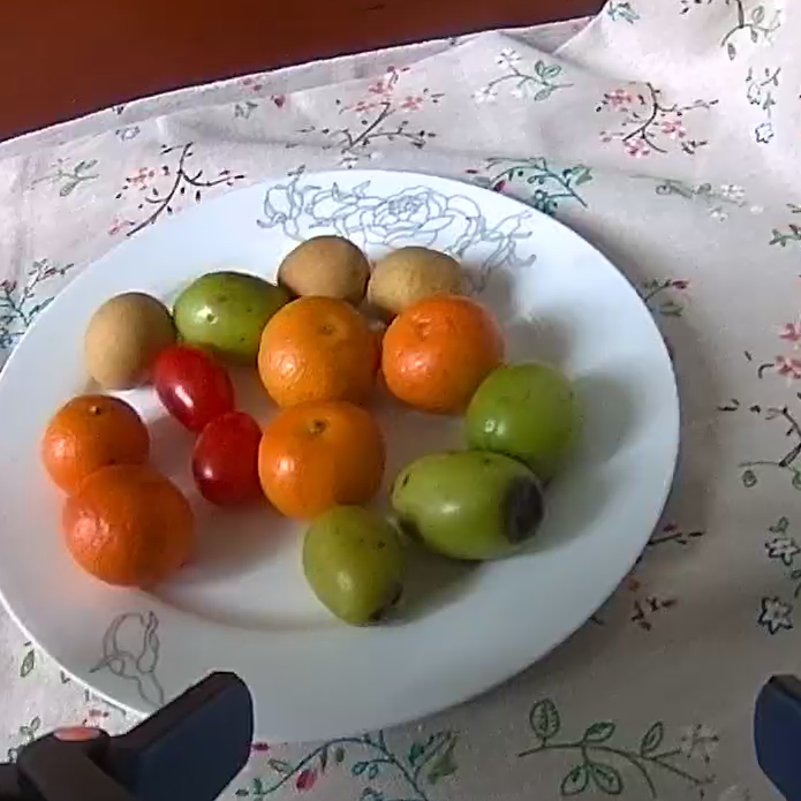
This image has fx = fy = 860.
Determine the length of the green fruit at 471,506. 35 mm
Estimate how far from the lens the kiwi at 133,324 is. 231 mm
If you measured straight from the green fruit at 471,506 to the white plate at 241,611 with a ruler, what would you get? 63 mm
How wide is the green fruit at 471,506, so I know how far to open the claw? 25 mm
